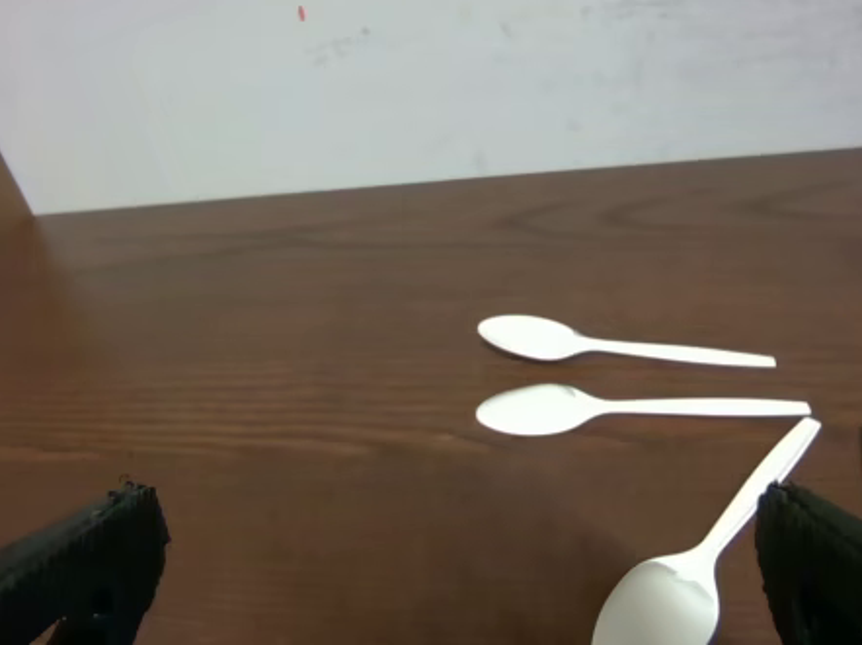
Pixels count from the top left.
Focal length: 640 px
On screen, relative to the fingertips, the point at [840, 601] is lower.
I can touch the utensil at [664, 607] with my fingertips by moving 8.2 centimetres right, 14.1 centimetres down and 9.4 centimetres forward.
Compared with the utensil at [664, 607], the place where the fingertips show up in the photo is higher.
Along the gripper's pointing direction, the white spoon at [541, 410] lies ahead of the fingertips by 20.9 centimetres.
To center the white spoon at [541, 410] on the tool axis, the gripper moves 4.8 centimetres right and 13.4 centimetres down.
